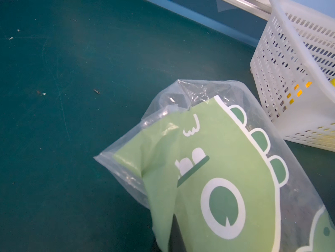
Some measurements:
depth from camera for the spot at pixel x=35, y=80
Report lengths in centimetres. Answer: ~18.5 cm.
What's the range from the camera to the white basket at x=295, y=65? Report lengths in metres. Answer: ~0.183 m.
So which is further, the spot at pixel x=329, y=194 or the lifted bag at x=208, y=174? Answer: The spot at pixel x=329, y=194.
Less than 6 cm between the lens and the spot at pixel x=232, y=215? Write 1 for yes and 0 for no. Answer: 0
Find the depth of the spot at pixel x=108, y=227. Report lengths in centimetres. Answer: ~13.1 cm.
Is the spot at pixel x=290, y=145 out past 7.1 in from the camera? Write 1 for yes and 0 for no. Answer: 1
